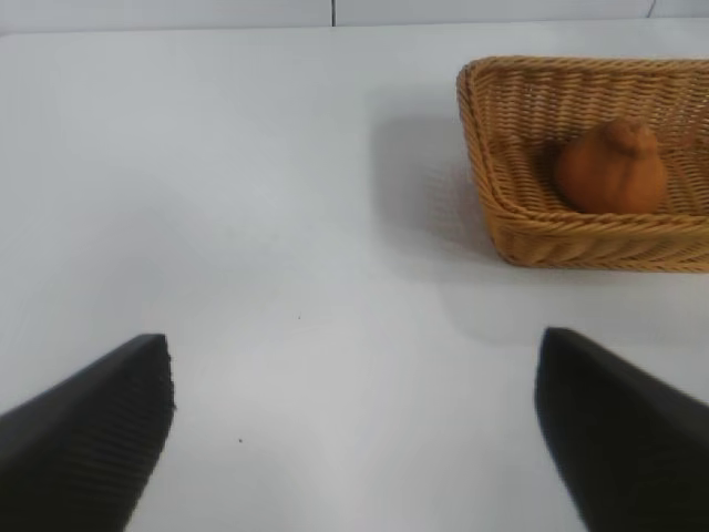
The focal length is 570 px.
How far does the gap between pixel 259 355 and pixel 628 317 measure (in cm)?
27.7

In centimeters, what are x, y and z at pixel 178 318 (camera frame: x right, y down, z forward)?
(-13.3, 5.0, 42.2)

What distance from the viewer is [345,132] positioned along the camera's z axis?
561 mm

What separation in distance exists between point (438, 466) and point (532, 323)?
0.133m

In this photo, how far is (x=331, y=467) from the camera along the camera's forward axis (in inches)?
14.13

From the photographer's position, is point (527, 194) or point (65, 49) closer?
point (527, 194)

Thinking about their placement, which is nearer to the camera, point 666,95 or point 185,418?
point 185,418

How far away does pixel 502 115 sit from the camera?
1.714ft

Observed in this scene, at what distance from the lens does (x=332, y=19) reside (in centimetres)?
67.4

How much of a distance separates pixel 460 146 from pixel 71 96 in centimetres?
39.0

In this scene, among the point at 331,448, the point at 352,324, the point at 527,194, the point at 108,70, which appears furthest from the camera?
the point at 108,70

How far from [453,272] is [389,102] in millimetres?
222

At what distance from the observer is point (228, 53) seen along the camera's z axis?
635 mm

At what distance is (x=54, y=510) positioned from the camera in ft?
0.258

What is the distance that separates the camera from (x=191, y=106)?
1.885ft

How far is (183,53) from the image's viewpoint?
630 millimetres

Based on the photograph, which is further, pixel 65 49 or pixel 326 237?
pixel 65 49

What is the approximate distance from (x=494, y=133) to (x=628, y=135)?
11.6 centimetres

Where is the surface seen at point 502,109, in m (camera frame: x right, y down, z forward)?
(0.128, -0.127, 0.518)

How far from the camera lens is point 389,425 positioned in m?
0.378

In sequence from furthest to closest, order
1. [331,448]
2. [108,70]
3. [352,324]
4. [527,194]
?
[108,70] → [527,194] → [352,324] → [331,448]

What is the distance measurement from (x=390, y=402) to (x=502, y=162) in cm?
24.2

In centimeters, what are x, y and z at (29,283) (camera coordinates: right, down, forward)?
(-25.0, 2.5, 43.6)
